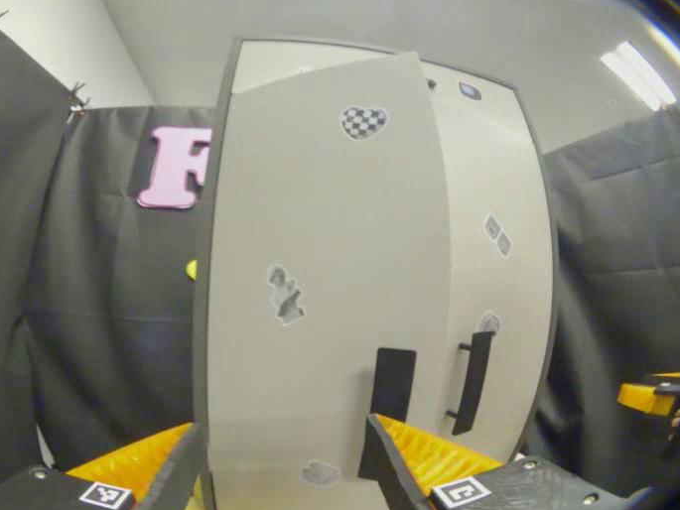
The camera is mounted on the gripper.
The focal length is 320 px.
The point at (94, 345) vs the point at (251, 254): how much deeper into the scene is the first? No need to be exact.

320 millimeters

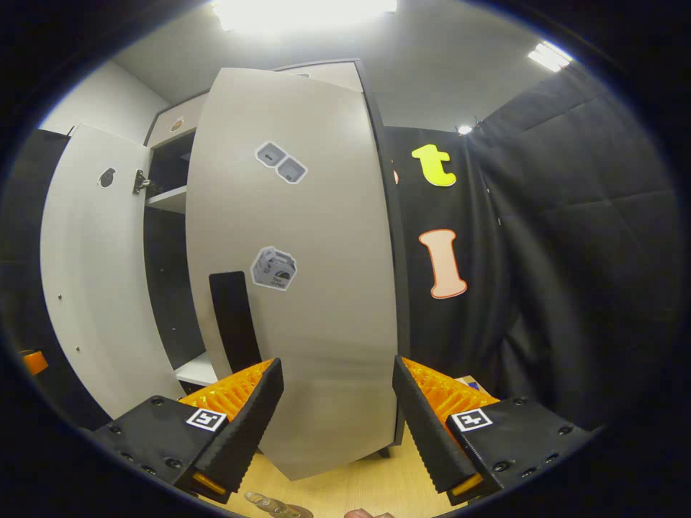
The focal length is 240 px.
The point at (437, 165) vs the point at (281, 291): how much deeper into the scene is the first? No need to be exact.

677 millimeters

